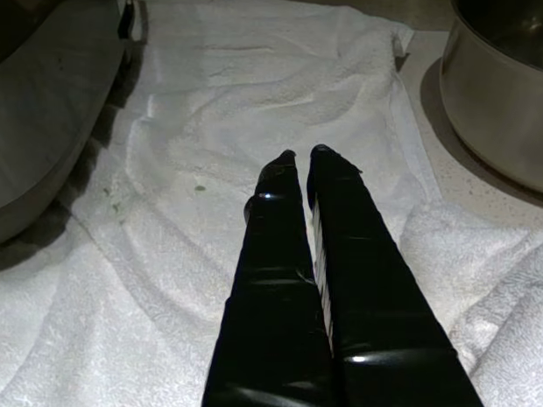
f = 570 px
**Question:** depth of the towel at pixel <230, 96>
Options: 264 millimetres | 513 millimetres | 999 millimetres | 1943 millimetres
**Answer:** 513 millimetres

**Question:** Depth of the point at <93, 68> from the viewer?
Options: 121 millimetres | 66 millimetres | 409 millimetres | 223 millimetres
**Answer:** 409 millimetres

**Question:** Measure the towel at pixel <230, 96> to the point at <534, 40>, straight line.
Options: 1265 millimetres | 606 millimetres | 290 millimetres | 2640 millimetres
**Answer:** 290 millimetres

